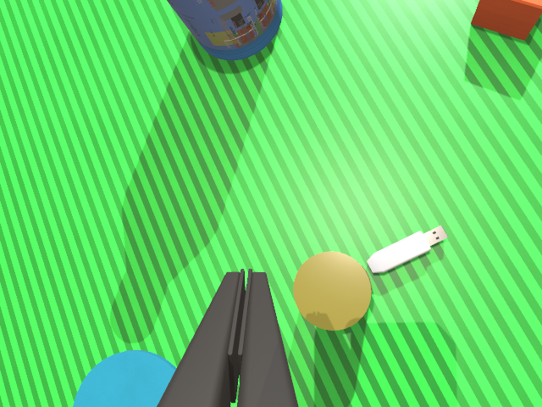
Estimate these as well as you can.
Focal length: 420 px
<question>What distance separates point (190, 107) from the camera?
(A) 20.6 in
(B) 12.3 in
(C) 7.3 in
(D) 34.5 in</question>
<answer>(B) 12.3 in</answer>
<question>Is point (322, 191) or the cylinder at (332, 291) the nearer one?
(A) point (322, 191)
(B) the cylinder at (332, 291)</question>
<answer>(B) the cylinder at (332, 291)</answer>
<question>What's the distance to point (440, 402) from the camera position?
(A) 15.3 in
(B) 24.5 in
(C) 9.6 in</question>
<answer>(C) 9.6 in</answer>
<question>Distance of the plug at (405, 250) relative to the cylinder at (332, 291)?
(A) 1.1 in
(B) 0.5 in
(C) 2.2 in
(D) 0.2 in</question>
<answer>(C) 2.2 in</answer>
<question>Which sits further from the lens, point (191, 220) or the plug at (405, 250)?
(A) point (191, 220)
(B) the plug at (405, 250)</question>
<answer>(A) point (191, 220)</answer>
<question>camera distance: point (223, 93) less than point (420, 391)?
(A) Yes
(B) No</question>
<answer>(B) No</answer>
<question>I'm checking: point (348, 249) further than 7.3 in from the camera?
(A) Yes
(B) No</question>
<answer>(A) Yes</answer>
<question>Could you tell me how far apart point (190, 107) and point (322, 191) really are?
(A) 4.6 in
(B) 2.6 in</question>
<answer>(A) 4.6 in</answer>
